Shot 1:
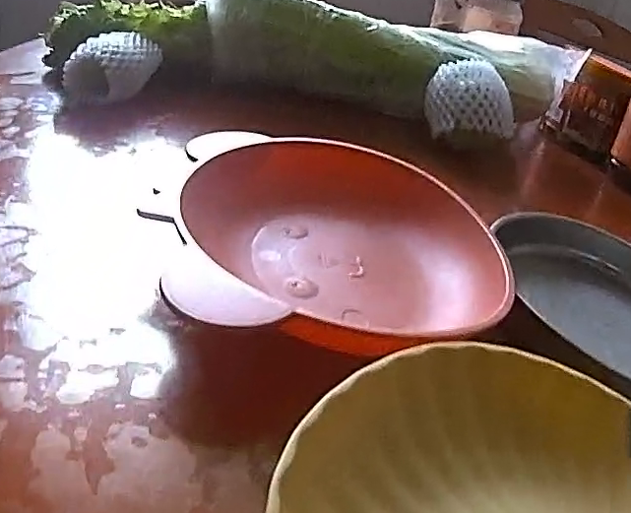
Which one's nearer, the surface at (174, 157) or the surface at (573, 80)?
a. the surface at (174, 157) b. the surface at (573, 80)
a. the surface at (174, 157)

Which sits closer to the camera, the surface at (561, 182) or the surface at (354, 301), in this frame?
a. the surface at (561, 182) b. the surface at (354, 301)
b. the surface at (354, 301)

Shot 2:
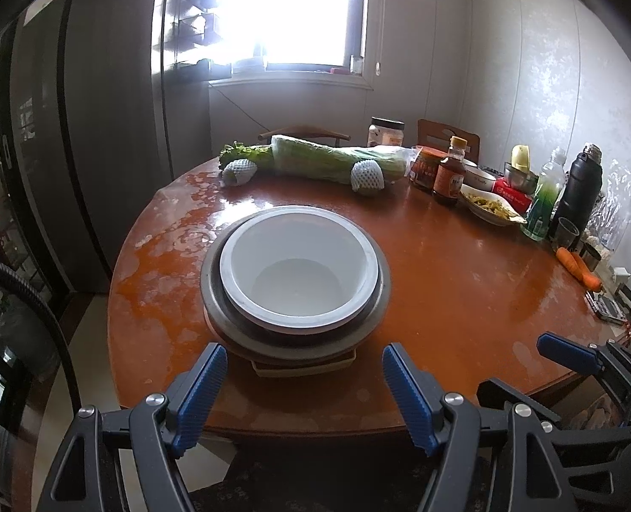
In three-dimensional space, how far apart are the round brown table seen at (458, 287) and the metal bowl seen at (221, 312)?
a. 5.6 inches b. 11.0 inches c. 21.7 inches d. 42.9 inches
b. 11.0 inches

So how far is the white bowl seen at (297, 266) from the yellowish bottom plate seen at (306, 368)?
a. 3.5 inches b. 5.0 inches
a. 3.5 inches

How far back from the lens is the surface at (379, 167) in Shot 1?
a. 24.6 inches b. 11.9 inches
b. 11.9 inches

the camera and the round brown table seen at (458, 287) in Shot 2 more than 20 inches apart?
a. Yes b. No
b. No

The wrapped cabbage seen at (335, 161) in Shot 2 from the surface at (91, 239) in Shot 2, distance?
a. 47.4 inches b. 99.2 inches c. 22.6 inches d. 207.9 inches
a. 47.4 inches

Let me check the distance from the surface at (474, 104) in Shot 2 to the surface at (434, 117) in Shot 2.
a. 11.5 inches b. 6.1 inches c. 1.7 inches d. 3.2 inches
a. 11.5 inches

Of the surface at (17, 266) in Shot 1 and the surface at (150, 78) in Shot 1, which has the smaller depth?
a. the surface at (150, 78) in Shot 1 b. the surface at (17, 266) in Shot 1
b. the surface at (17, 266) in Shot 1

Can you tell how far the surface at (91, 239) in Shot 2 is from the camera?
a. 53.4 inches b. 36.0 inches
b. 36.0 inches

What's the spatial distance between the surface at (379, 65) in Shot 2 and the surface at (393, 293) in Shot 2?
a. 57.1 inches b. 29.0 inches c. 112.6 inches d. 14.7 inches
a. 57.1 inches

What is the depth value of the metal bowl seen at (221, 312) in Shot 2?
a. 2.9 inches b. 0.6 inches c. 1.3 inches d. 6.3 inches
d. 6.3 inches

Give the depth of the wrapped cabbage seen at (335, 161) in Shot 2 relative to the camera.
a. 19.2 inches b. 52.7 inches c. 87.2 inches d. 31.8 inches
a. 19.2 inches

